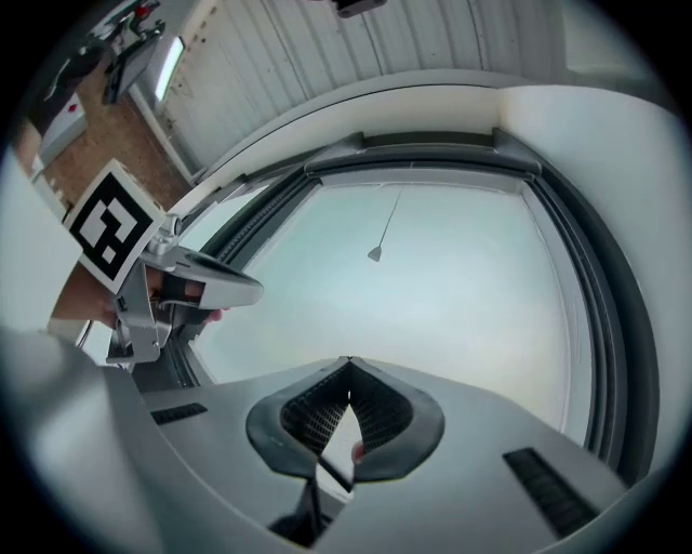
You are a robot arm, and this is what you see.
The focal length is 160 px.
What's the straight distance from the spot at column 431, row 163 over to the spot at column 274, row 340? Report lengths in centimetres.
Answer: 60.2
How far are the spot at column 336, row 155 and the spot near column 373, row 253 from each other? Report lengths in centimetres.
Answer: 75.6
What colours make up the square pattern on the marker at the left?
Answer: Black and white
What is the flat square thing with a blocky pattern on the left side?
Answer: A printed fiducial marker
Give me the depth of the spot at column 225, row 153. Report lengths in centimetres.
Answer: 154.9
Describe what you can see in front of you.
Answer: A large, pale, smooth panel with a dark frame fills the middle of the view, with a thin line ending in a small grey tip on it. Your gripper's dark, textured fingers are at the bottom, and a grey device with a square marker is on the left, with part of a hand near it. Pale ribbed panelling and a cluttered brown surface are visible towards the top.
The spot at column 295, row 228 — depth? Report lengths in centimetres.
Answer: 49.9
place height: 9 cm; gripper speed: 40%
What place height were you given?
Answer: 9 cm
